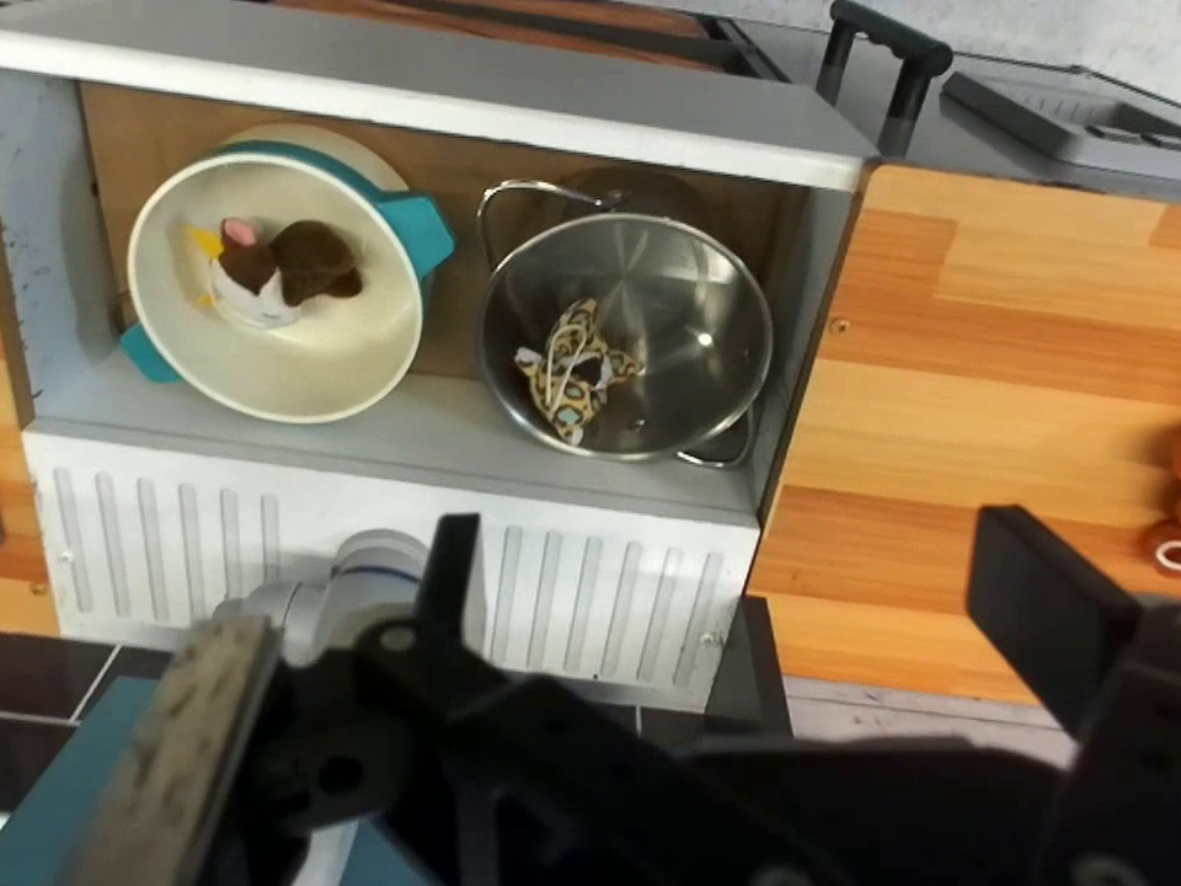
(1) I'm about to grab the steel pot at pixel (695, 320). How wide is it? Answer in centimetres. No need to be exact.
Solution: 12 cm.
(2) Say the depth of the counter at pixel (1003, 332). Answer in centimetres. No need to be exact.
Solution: 33 cm.
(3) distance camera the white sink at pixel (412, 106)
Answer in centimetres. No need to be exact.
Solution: 31 cm.
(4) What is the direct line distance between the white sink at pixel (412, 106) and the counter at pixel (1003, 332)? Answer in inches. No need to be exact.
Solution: 9 in.
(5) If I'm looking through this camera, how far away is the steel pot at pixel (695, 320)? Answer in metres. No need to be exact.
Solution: 0.39 m.
